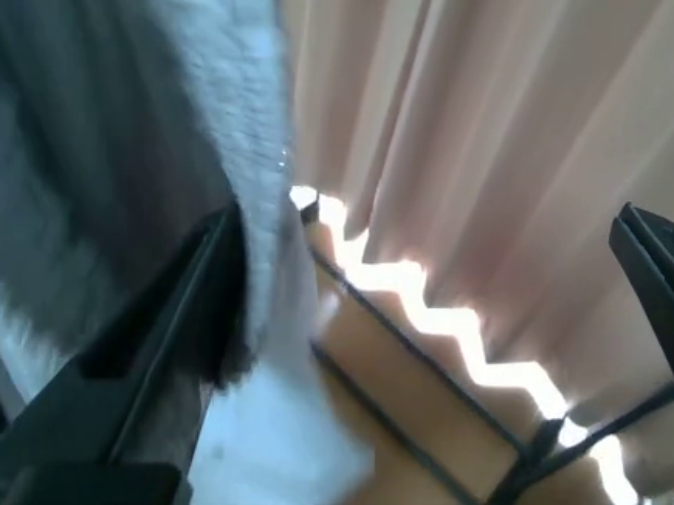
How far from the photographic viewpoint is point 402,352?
1.019 meters

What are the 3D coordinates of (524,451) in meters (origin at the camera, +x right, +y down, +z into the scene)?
(0.363, 0.386, 0.941)

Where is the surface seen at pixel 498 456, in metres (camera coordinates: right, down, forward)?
(0.305, 0.386, 0.926)

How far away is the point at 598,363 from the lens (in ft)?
3.004

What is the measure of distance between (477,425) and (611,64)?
2.238 feet

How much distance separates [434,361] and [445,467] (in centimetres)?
20.2

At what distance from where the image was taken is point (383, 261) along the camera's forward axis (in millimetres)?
1146

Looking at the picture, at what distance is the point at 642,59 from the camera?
0.560 m

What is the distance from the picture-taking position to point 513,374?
1.033m

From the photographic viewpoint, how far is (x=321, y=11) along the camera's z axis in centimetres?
84.8

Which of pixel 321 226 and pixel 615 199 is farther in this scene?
pixel 321 226

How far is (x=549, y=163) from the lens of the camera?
73.4 centimetres

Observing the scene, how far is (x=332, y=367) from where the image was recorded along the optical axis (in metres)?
0.993

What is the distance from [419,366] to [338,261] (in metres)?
0.295

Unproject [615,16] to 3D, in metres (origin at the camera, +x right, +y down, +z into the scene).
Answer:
(0.328, -0.280, 0.551)

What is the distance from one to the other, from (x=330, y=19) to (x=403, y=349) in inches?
25.16

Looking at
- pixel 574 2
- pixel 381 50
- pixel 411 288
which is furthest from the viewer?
pixel 411 288

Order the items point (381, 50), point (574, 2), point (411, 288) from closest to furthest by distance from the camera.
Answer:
1. point (574, 2)
2. point (381, 50)
3. point (411, 288)

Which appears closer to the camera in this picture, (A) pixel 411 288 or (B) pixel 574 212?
(B) pixel 574 212

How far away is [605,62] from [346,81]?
0.448m

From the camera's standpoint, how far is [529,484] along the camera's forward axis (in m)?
0.920

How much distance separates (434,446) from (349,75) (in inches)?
27.31

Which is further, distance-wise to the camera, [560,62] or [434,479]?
[434,479]
